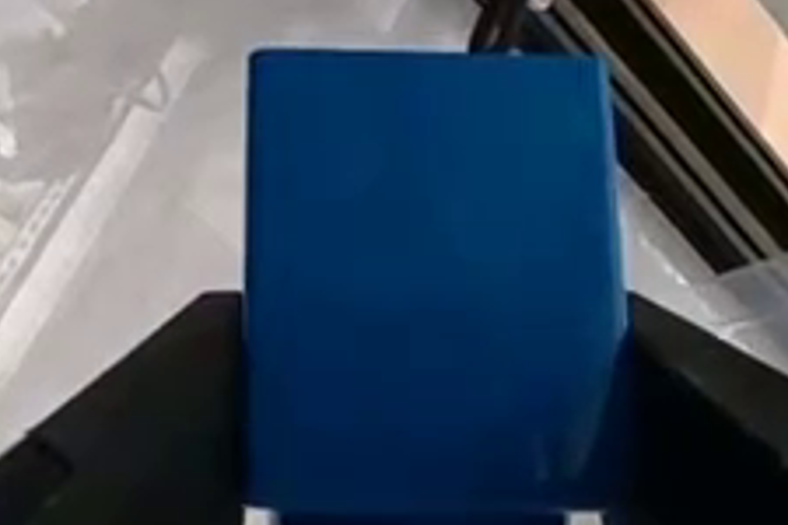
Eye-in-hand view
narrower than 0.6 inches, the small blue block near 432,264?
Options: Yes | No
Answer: No
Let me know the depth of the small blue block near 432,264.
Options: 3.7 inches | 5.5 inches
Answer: 3.7 inches
